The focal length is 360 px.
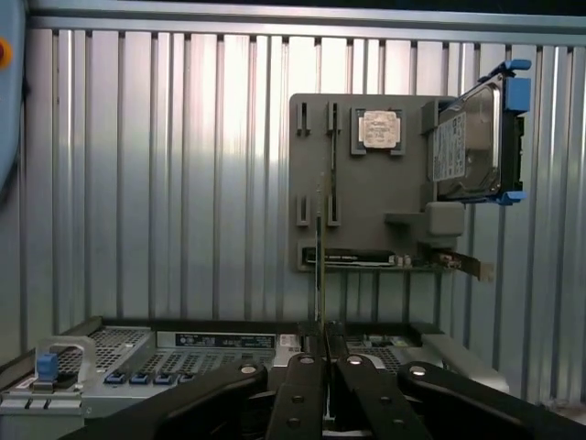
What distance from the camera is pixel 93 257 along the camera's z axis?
0.44 metres

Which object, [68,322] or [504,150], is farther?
[68,322]

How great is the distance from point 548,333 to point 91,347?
52.9 centimetres

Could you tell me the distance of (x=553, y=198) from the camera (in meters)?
0.46

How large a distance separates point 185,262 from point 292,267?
132 millimetres

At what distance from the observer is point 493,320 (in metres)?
0.46

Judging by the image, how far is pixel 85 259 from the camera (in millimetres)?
442

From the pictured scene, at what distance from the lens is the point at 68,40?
434 mm

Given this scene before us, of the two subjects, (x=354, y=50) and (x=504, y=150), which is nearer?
(x=504, y=150)

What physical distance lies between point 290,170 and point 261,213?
0.06m

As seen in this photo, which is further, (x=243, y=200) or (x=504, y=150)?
(x=243, y=200)

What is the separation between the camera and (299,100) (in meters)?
0.43

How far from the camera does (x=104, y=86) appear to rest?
43.8 cm

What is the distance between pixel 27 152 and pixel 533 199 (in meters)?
0.64

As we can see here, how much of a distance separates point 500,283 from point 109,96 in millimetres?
542

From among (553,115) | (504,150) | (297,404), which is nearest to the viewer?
(297,404)

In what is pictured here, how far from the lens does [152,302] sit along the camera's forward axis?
1.456ft

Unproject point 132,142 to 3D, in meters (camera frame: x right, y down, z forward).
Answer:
(-0.196, -0.101, 0.440)

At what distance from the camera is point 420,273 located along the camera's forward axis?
1.487 feet

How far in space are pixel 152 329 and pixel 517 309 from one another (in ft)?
1.50

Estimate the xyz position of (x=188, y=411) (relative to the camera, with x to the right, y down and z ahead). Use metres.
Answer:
(-0.024, 0.042, 0.081)

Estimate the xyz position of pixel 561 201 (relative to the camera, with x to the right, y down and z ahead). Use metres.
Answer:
(0.346, -0.030, 0.457)

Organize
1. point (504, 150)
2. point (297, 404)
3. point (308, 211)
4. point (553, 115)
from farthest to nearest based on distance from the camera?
point (553, 115), point (308, 211), point (504, 150), point (297, 404)
